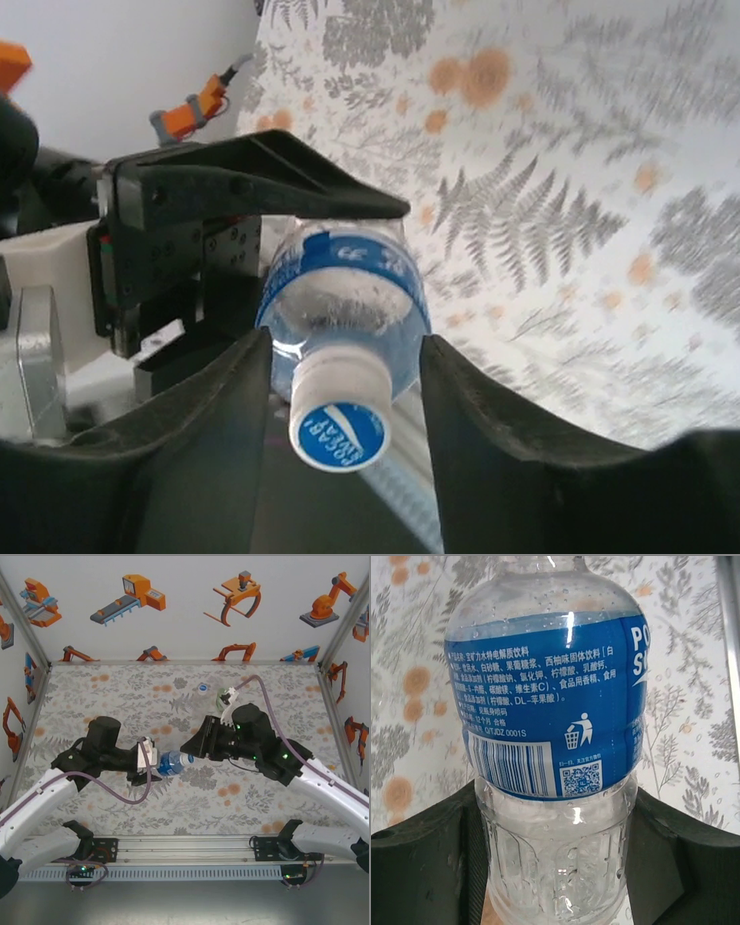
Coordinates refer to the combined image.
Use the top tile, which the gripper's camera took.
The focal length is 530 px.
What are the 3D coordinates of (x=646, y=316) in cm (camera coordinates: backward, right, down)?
(-34.1, 17.6, 2.5)

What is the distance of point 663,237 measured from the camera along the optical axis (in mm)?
333

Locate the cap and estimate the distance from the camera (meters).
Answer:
[338,417], 0.141 meters

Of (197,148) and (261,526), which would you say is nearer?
(197,148)

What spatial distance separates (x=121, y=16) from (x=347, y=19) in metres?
0.286

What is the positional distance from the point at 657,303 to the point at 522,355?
10.4 centimetres

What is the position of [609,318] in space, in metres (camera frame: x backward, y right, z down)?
(-0.358, 0.160, 0.028)

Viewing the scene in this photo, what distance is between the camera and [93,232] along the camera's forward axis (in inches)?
7.63

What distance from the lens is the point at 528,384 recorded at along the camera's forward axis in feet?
1.314

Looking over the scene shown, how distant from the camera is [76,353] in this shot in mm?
201

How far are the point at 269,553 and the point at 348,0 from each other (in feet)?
2.118

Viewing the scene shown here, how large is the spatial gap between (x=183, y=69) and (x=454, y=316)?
50.5 cm

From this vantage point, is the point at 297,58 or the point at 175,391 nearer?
the point at 175,391

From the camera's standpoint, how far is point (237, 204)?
0.208 metres

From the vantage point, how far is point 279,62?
62.9 centimetres

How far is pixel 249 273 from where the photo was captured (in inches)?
11.16

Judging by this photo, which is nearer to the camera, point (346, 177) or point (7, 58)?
point (346, 177)

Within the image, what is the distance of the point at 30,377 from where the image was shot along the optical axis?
15.8 centimetres
